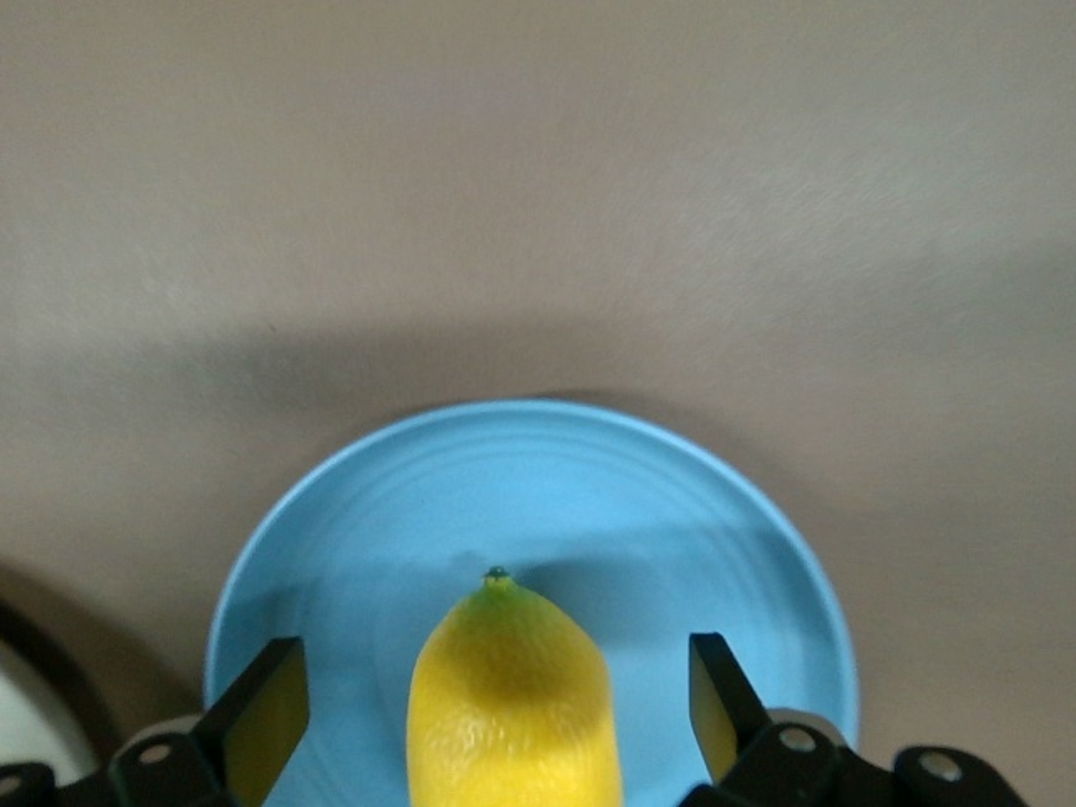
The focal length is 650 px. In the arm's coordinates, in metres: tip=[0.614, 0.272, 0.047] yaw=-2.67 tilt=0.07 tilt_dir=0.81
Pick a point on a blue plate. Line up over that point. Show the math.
Blue plate: pixel (538, 488)
Spot straight below the gripper: (504, 622)
Offset right in the image ≈ 0.008 m
Offset up in the image ≈ 0.029 m
Image right, in the arm's axes = (cos(yaw), sin(yaw)) = (cos(-2.67), sin(-2.67)) = (-0.891, -0.454)
Image up, in the arm's axes = (-sin(yaw), cos(yaw)) = (0.454, -0.891)
Move = offset right × image right + offset up × image up = 0.008 × (-0.891, -0.454) + 0.029 × (0.454, -0.891) = (0.006, -0.029) m
New position = tip + move = (0.614, 0.272) + (0.006, -0.029) = (0.620, 0.243) m
Length of the move = √(0.006² + (-0.029)²) = 0.030 m
Lined up before the move (within 0.02 m)? 0.030 ≥ 0.02, so no
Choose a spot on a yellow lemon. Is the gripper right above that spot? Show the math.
Yellow lemon: pixel (513, 696)
Spot straight below the gripper: (504, 622)
Offset right in the image ≈ 0.004 m
Offset up in the image ≈ -0.011 m
Image right, in the arm's axes = (cos(yaw), sin(yaw)) = (cos(-2.67), sin(-2.67)) = (-0.891, -0.454)
Image up, in the arm's axes = (-sin(yaw), cos(yaw)) = (0.454, -0.891)
Move = offset right × image right + offset up × image up = 0.004 × (-0.891, -0.454) + (-0.011) × (0.454, -0.891) = (-0.009, 0.008) m
New position = tip + move = (0.614, 0.272) + (-0.009, 0.008) = (0.605, 0.280) m
Length of the move = √((-0.009)² + 0.008²) = 0.012 m
Lined up (within 0.02 m)? 0.012 < 0.02, so yes
